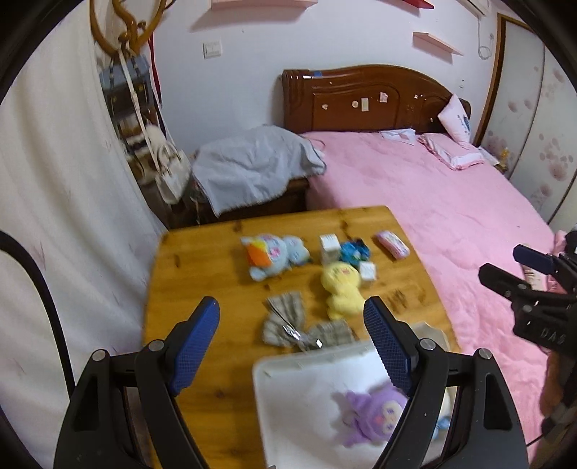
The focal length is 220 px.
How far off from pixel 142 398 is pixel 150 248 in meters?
0.733

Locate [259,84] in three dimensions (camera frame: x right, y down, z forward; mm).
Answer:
(-146, -798, 909)

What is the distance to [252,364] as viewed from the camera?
34.6 centimetres

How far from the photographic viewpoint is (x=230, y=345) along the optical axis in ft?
1.209

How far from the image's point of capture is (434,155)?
109.0 cm

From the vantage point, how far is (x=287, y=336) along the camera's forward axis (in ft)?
1.201

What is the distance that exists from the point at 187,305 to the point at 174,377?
1.311ft

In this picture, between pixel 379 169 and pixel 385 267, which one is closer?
pixel 385 267

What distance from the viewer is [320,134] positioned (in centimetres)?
106.6

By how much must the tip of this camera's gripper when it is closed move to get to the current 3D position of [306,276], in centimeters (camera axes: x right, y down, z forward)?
(3.9, 3.7, 33.1)

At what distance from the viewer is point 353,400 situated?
280mm

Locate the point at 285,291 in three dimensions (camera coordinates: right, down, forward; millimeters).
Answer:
(-6, 99, 438)

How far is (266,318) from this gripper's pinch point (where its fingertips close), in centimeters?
29.6

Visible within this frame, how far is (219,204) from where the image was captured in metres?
0.846

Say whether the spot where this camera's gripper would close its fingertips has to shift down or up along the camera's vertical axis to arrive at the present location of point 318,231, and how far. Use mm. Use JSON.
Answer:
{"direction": "up", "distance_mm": 61}

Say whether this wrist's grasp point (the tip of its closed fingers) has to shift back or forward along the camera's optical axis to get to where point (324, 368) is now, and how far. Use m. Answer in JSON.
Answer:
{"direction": "forward", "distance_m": 0.211}

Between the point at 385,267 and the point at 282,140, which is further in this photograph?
the point at 282,140

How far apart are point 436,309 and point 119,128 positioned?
1.121 m

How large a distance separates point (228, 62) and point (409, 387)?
1.205 metres

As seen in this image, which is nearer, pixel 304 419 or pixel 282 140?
pixel 304 419

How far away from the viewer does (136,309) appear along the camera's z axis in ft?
1.680

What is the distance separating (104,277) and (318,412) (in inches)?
21.83

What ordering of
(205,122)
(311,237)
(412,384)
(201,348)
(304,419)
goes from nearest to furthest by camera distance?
1. (412,384)
2. (201,348)
3. (304,419)
4. (311,237)
5. (205,122)

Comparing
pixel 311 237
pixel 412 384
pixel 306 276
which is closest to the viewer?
pixel 412 384

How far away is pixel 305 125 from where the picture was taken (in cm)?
106.6

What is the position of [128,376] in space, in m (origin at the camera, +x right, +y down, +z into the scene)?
(-0.064, 0.054, 0.059)

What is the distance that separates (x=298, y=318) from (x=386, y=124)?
1.305 m
